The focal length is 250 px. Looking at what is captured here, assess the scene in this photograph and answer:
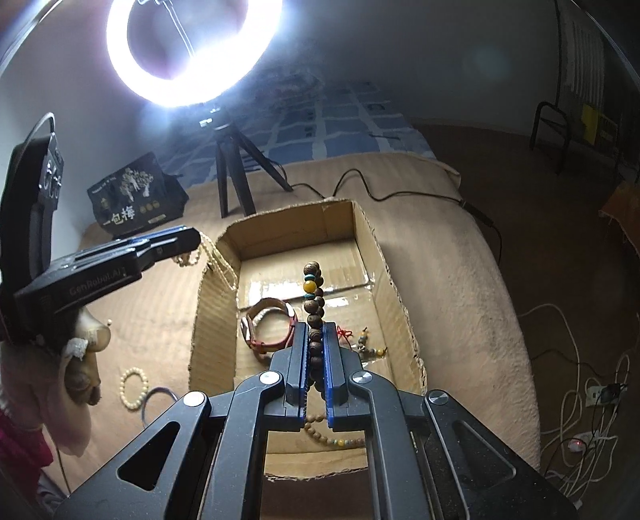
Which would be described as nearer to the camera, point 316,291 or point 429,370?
point 316,291

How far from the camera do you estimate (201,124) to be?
0.263 metres

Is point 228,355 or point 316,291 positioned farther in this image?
point 228,355

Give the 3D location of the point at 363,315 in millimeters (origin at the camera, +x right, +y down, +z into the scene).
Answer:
(49, 50, 245)

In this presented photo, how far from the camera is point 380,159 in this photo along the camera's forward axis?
1.440 feet

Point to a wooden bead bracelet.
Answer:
(314,296)

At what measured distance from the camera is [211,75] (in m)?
0.203

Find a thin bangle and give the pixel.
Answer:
(160, 400)

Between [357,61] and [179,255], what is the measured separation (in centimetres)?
143.6

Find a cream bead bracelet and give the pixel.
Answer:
(134, 385)

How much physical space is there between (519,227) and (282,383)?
1001 mm

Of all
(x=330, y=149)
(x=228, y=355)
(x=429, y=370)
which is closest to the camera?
(x=429, y=370)

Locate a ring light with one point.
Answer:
(192, 52)

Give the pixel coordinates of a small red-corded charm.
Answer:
[343, 334]

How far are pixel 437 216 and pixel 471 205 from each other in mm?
73

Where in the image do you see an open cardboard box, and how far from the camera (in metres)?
(397, 305), 0.187 metres

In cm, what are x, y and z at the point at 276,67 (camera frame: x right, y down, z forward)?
(-15.4, -79.0, 73.4)

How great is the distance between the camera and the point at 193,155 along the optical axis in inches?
27.99

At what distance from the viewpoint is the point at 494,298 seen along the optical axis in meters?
0.229

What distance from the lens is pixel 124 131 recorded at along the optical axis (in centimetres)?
64.1

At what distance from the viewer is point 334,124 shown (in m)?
0.645

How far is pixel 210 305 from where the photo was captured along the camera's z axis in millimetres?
234

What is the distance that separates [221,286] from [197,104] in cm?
23.6
